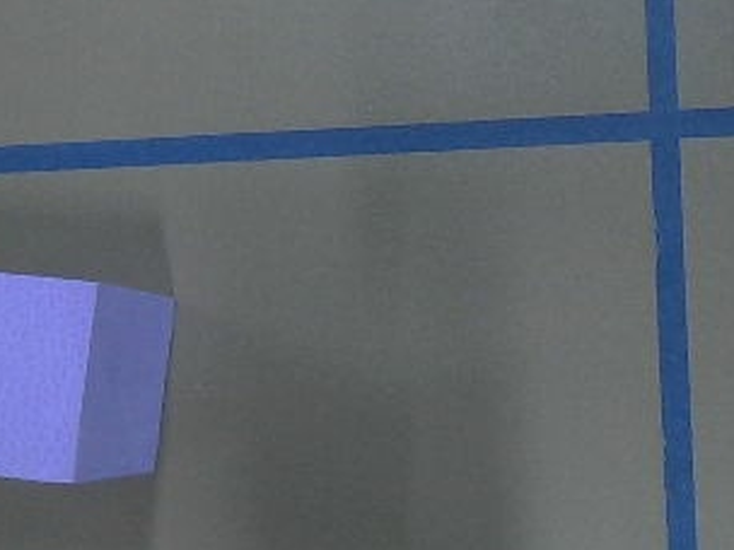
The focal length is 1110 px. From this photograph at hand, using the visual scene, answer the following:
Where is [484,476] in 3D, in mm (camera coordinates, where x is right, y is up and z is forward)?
(40, -69, 377)

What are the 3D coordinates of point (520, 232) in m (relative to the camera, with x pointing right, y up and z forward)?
(0.053, 0.015, 0.382)

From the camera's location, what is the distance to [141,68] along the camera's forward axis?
41.7 centimetres

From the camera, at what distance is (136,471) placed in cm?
38.6

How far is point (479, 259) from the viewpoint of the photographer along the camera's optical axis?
15.13 inches

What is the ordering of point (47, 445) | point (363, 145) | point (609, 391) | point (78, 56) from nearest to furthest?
point (47, 445) → point (609, 391) → point (363, 145) → point (78, 56)

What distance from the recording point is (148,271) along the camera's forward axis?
0.410m

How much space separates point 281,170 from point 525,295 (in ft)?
0.320

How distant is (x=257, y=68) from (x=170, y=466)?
14.4 cm

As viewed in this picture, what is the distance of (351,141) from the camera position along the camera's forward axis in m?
0.398

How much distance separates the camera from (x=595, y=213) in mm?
377

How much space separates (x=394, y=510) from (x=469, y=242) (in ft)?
0.313

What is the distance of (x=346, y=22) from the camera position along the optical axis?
402 millimetres

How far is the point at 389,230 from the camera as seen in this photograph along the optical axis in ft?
1.287

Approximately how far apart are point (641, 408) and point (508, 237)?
7.4 centimetres

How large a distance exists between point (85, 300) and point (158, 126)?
0.294 feet

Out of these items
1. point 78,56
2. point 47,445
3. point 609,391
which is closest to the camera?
point 47,445

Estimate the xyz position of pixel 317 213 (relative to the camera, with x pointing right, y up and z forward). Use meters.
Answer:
(-0.017, 0.022, 0.398)

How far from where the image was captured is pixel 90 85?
42.1 centimetres

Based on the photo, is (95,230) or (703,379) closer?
(703,379)

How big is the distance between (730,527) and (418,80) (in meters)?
0.187

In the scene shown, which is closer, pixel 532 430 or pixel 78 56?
pixel 532 430
